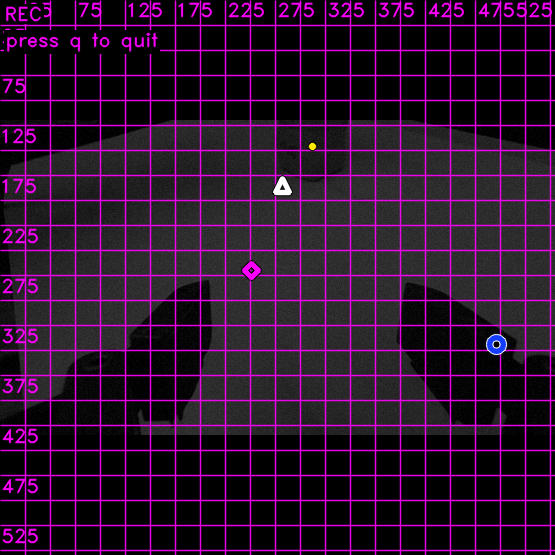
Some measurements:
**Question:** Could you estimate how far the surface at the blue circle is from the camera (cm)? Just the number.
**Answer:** 6.4

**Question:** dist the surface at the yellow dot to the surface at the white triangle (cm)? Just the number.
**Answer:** 5.3

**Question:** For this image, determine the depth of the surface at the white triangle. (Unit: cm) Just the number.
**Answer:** 32.9

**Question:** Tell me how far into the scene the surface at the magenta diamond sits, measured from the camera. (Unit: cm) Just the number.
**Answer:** 23.7

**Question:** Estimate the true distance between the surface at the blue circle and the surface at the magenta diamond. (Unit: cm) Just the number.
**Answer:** 18.8

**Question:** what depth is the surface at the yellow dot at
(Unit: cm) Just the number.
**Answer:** 30.1

